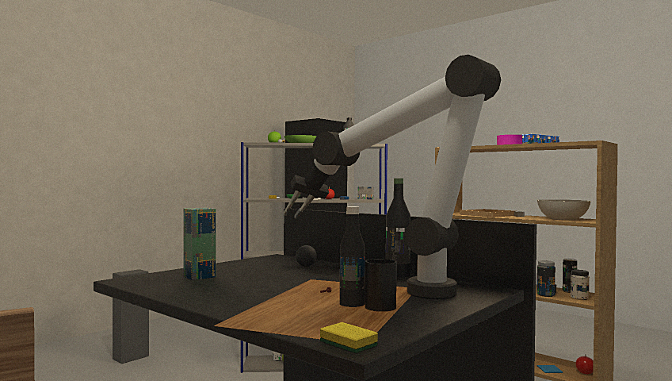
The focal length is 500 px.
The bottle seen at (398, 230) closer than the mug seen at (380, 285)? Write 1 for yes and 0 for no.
0
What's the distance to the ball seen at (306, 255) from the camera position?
Close to 1.66 meters.
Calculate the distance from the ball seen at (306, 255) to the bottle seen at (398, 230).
Straight line: 0.34 meters.
